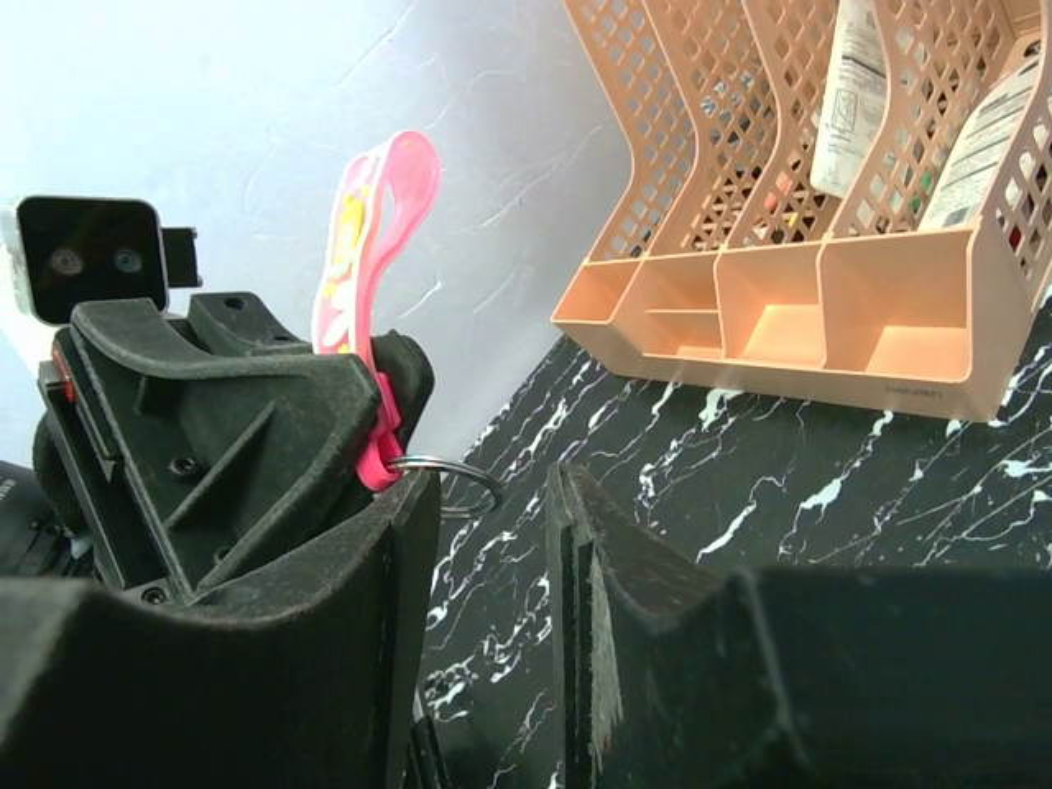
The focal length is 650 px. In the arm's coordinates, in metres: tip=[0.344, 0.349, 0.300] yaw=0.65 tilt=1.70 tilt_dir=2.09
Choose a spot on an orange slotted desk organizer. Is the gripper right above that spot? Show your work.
Orange slotted desk organizer: pixel (729, 275)
Where the gripper would land: (492, 473)
Offset right in the image ~ 0.034 m
Offset up in the image ~ 0.296 m
Image right, in the arm's axes = (cos(yaw), sin(yaw)) = (cos(0.65), sin(0.65)) = (0.796, 0.605)
Image up, in the arm's axes = (-sin(yaw), cos(yaw)) = (-0.605, 0.796)
Move = offset right * image right + offset up * image up = 0.034 * (0.796, 0.605) + 0.296 * (-0.605, 0.796) = (-0.152, 0.256) m
New position = tip + move = (0.344, 0.349) + (-0.152, 0.256) = (0.192, 0.605) m
Length of the move = sqrt((-0.152)**2 + 0.256**2) = 0.298 m
Lined up (within 0.02 m)? 0.298 >= 0.02, so no
